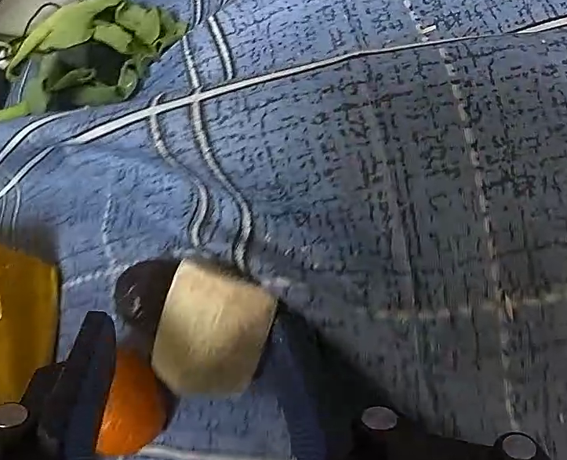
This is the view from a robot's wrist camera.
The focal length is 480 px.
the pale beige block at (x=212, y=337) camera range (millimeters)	120
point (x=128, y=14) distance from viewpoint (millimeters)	197
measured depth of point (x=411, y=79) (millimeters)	115
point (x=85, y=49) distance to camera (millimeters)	185
